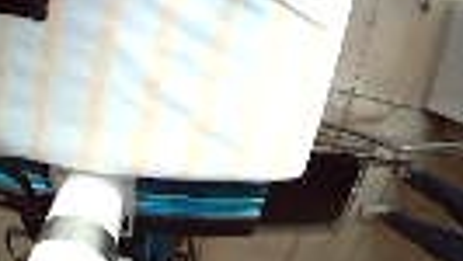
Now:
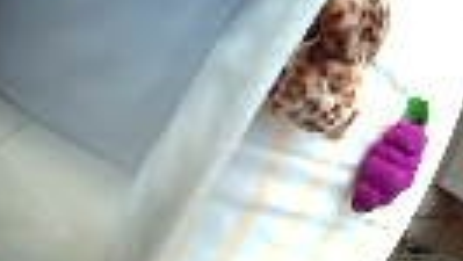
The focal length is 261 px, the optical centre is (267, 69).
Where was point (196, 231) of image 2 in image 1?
out of view
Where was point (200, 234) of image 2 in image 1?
out of view
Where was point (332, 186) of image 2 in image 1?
out of view
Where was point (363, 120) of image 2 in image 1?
out of view
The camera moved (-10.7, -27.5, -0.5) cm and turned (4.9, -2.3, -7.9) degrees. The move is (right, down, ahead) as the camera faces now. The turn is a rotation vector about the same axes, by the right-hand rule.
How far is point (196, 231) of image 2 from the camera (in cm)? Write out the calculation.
Same point in image 1: out of view, so can't triangulate
Estimated depth ≈ 25.5 cm
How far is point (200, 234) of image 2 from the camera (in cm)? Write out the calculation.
Same point in image 1: out of view, so can't triangulate
Estimated depth ≈ 25.7 cm
